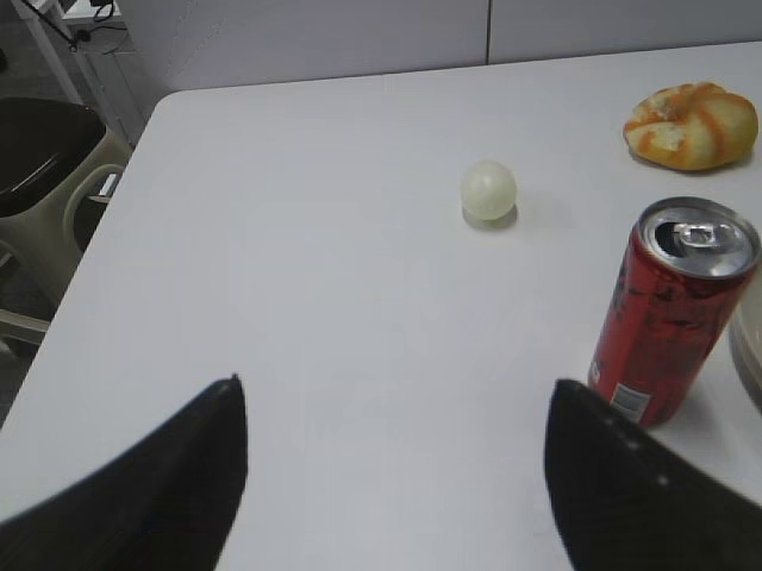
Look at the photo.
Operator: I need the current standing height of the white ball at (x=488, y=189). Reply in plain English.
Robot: It's 5.0 centimeters tall.
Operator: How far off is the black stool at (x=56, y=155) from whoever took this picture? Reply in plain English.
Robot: It's about 115.0 centimeters away.
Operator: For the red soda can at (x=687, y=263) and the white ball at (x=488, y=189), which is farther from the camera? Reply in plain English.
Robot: The white ball, I'd say.
